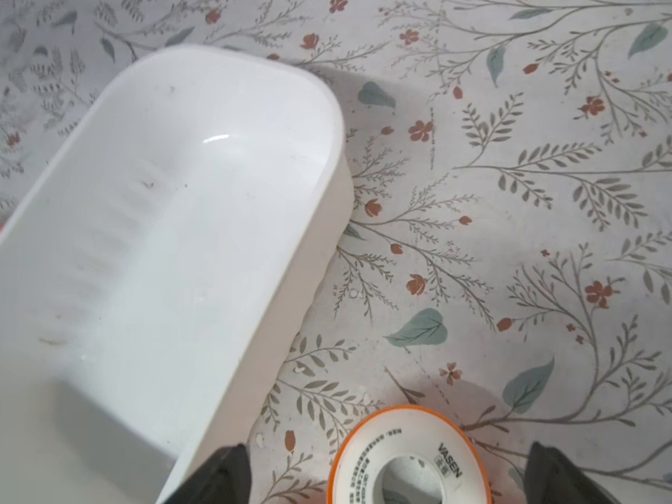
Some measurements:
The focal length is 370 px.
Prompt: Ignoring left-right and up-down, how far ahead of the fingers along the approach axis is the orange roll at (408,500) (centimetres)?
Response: 5.3

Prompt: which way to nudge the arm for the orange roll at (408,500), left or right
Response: right

